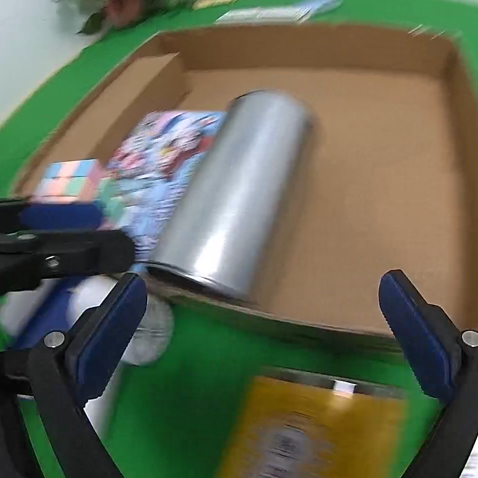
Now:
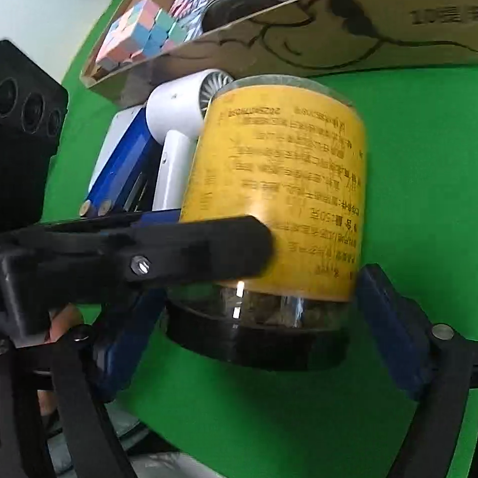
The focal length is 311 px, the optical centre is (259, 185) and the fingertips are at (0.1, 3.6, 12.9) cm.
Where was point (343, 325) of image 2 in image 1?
out of view
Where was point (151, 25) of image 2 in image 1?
[91, 201]
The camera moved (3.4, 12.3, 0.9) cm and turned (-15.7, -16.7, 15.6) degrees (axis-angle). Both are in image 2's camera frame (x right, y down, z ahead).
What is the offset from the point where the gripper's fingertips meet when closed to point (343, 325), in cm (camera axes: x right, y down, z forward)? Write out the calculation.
Same point in image 1: out of view, so can't triangulate
Depth ≈ 11.2 cm
Right of the camera ≈ 3.3 cm
Down from the camera ≈ 5.6 cm
Offset = (right, down, depth) − fingertips = (3.3, 5.6, 11.2) − (0.1, 3.6, 12.9) = (3.2, 2.0, -1.7) cm
Is that point where the fingertips would close? maybe
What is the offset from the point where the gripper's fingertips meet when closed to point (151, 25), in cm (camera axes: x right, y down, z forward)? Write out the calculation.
Same point in image 1: (91, 201)
Lens distortion: too large to triangulate
Depth ≈ 27.1 cm
Right of the camera ≈ -11.0 cm
Down from the camera ≈ -16.3 cm
Offset = (right, down, depth) − fingertips = (-11.0, -16.3, 27.1) − (0.1, 3.6, 12.9) = (-11.1, -19.9, 14.2) cm
Is that point where the fingertips would close? no
